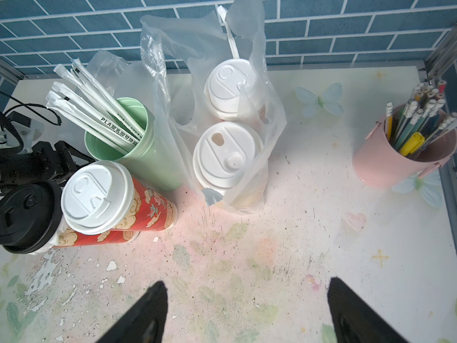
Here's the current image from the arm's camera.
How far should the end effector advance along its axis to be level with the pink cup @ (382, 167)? Around 9.0 in
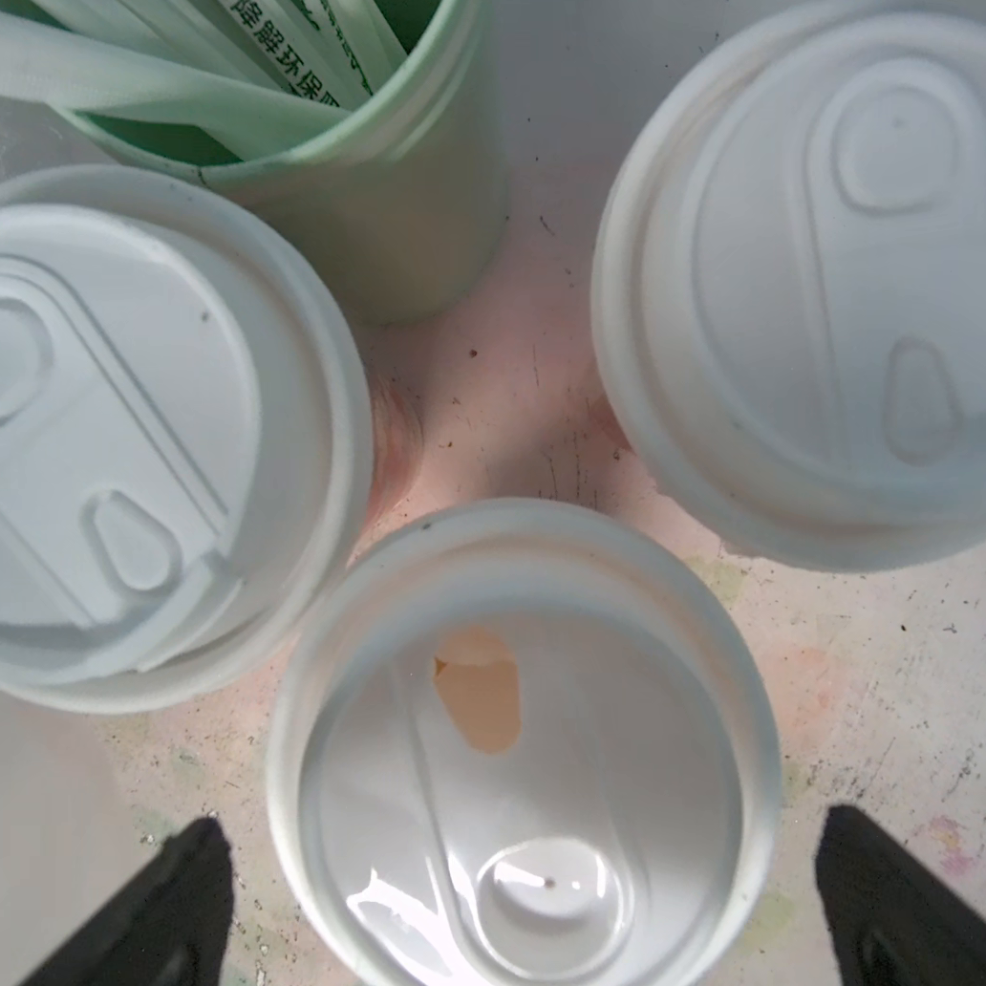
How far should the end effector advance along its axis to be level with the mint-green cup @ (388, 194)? Around 4.0 in
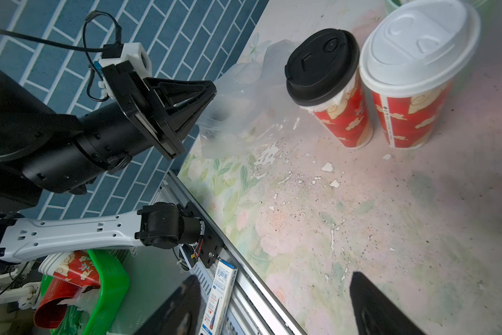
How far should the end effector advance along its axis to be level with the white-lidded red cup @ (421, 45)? Around 4.9 in
